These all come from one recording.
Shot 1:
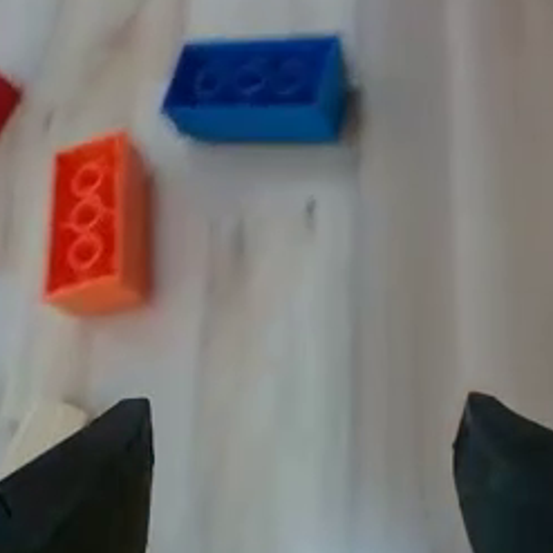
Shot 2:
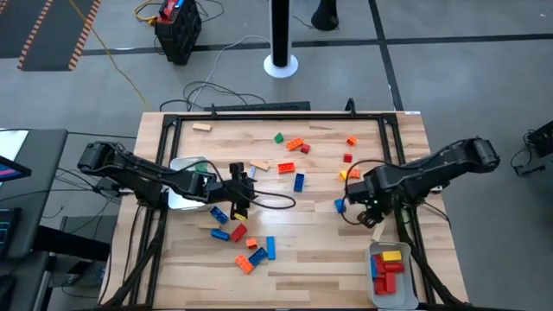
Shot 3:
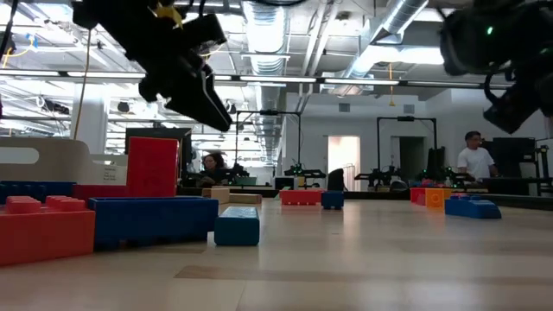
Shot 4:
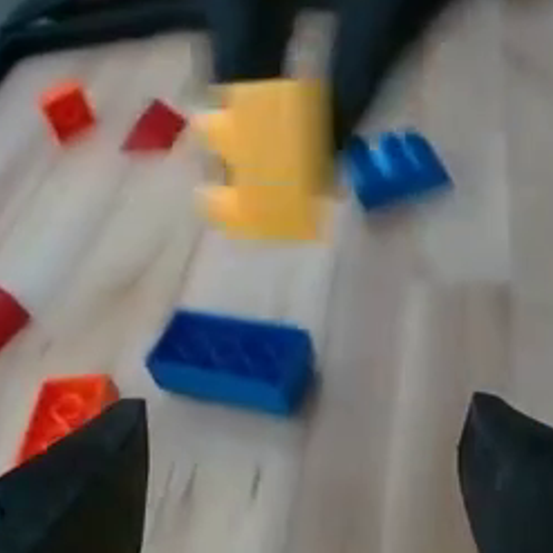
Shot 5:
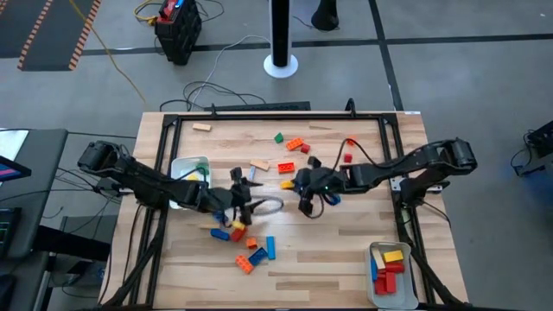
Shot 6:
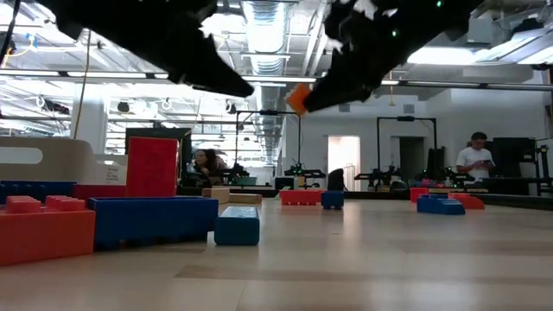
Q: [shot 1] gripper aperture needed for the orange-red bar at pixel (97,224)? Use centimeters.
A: 4 cm
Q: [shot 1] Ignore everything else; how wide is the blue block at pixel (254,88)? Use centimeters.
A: 4 cm
